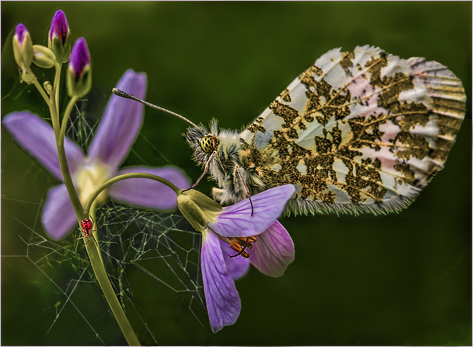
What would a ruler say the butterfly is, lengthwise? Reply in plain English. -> At its longest, the butterfly measures roughly 28 millimetres.
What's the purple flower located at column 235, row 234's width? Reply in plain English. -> The purple flower located at column 235, row 234 is roughly 13 millimetres across.
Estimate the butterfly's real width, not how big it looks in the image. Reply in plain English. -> To grasp the butterfly, the gripper must open about 16 millimetres.
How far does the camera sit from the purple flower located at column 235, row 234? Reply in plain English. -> The camera is separated from the purple flower located at column 235, row 234 by 32 millimetres.
